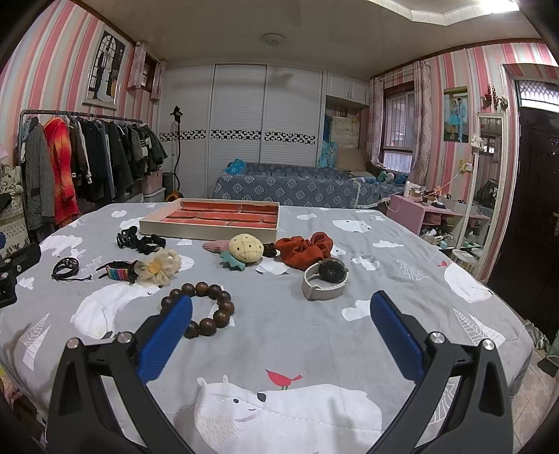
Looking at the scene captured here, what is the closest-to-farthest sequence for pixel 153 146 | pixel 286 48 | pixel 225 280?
pixel 225 280
pixel 153 146
pixel 286 48

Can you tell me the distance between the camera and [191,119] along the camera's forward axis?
3227 millimetres

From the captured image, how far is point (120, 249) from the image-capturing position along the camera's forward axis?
0.365 metres

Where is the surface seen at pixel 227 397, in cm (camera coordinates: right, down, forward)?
(-4.4, 14.1, 13.6)

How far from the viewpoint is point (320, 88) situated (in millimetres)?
3288

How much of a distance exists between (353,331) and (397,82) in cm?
383.5

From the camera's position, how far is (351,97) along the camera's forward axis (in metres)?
3.380

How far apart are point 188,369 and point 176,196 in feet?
11.304

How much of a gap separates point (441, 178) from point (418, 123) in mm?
771

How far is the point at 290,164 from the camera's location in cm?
375.7

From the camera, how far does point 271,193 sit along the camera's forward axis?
184.0 centimetres

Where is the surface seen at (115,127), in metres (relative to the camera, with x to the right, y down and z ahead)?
(-1.599, -0.991, 1.458)

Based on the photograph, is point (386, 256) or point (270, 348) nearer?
point (270, 348)

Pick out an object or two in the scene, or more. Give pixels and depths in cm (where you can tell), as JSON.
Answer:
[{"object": "wooden bead bracelet", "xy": [206, 307]}, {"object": "black cord bracelet", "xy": [66, 266]}, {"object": "plush clip", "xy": [245, 249], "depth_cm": 35.6}, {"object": "cream flower", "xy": [157, 266], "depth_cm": 29.0}, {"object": "watch", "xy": [325, 279], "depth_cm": 33.2}, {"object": "orange scrunchie", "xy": [303, 249], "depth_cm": 38.2}]

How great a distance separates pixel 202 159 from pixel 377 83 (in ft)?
11.243

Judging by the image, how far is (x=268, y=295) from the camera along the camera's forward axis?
0.949ft

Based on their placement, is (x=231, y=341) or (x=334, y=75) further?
(x=334, y=75)

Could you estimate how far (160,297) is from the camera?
0.256m
